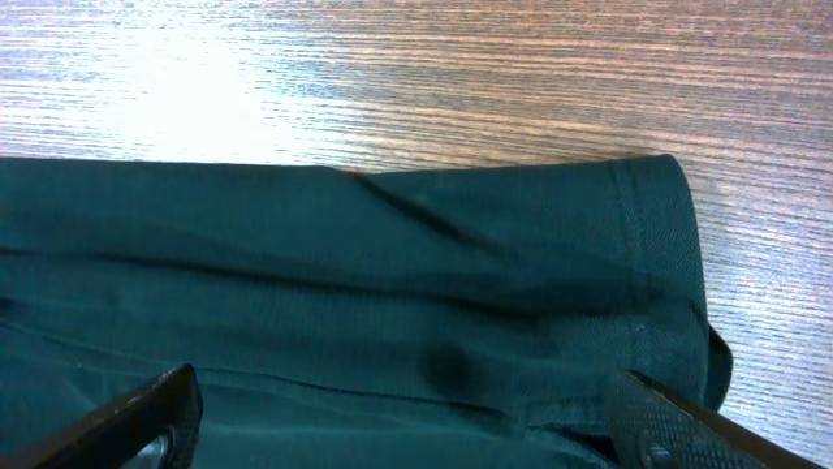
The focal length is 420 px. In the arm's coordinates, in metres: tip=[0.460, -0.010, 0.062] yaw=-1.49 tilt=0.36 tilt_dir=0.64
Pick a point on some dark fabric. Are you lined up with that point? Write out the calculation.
Dark fabric: pixel (406, 313)
Spot straight below the gripper: (447, 301)
Offset right in the picture ≈ -0.016 m
Offset up in the picture ≈ -0.006 m
Picture right, in the arm's axes = (cos(yaw), sin(yaw)) = (cos(-1.49), sin(-1.49)) = (0.081, -0.997)
Picture up, in the arm's axes = (-sin(yaw), cos(yaw)) = (0.997, 0.081)
Move = offset right × picture right + offset up × picture up = -0.016 × (0.081, -0.997) + (-0.006) × (0.997, 0.081) = (-0.007, 0.015) m
Target = tip + move = (0.460, -0.010) + (-0.007, 0.015) = (0.453, 0.005) m
Distance to move = √((-0.007)² + 0.015²) = 0.017 m
Lined up (within 0.02 m)? 0.017 < 0.02, so yes
